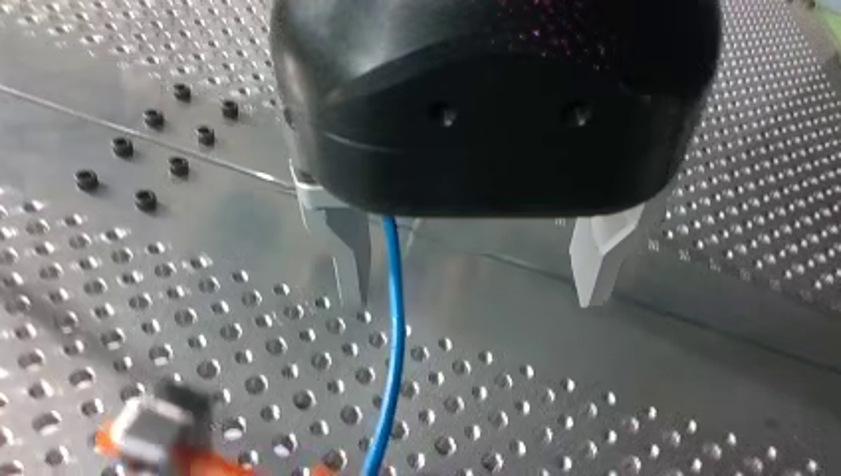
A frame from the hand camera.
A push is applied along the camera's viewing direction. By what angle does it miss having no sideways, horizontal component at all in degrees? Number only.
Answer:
47
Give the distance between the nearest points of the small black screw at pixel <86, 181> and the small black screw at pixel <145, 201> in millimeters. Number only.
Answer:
19
